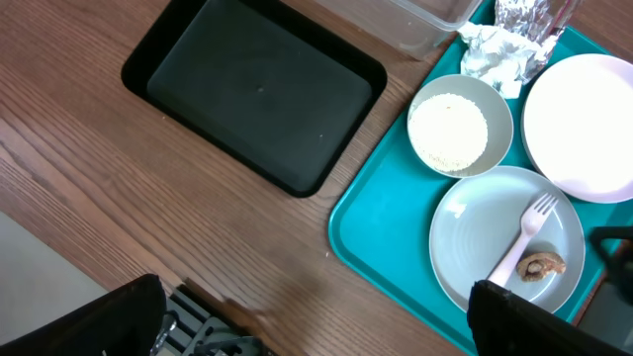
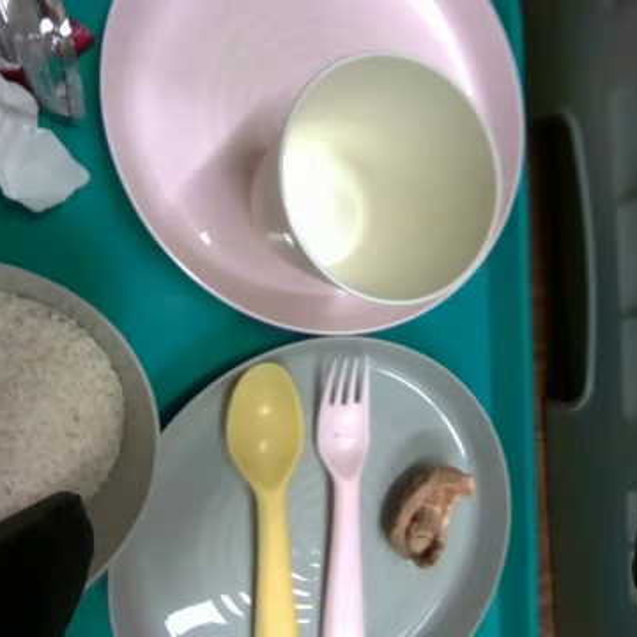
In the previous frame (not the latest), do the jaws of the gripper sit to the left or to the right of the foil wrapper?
left
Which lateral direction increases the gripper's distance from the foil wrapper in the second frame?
right
